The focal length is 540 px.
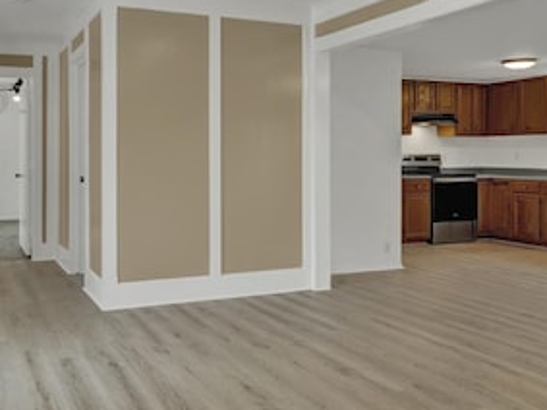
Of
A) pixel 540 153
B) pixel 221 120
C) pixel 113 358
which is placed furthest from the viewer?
pixel 540 153

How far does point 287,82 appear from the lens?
4809 mm

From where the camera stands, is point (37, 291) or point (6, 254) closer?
point (37, 291)

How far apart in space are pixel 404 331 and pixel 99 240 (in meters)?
2.29

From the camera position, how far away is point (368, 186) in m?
5.97

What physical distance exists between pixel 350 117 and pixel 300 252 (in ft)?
5.34

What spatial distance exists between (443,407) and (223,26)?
121 inches

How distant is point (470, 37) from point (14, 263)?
521 centimetres

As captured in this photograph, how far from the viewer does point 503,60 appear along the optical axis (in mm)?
7119

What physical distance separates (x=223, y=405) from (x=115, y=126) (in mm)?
2210

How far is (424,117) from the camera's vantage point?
8.39 meters

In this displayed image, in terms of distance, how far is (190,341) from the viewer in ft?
11.5

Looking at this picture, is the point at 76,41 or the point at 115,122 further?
the point at 76,41

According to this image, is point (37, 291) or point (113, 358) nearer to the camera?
point (113, 358)

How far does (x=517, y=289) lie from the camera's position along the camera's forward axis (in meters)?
5.56

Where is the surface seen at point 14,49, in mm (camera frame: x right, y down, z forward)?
(-2898, -1744, 5538)

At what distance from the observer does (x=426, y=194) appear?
801 cm

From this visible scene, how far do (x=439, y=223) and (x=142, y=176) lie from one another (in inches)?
204

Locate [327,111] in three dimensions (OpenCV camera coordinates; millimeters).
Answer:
(433, -842, 4967)

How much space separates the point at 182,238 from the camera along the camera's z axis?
171 inches

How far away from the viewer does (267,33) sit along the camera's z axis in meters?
4.65

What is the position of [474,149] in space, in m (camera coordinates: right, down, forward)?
(3.04, -0.93, 9.48)

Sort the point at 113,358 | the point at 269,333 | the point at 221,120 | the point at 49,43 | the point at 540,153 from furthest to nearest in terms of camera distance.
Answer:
the point at 540,153 → the point at 49,43 → the point at 221,120 → the point at 269,333 → the point at 113,358
